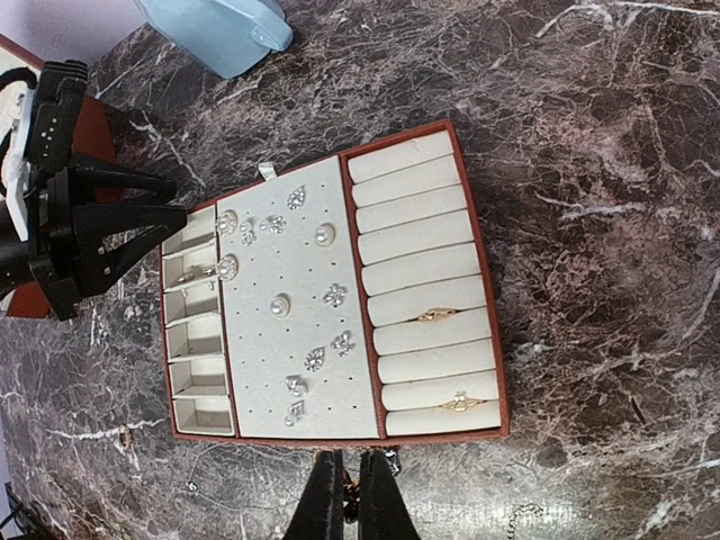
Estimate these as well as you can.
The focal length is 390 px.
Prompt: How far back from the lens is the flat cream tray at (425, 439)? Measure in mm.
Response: 167mm

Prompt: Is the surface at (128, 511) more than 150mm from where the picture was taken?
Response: yes

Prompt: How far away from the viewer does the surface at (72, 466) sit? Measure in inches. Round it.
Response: 13in

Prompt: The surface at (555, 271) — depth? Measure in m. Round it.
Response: 0.17m

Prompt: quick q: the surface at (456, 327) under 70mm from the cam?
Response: no

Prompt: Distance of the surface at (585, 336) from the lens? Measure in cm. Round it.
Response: 16cm

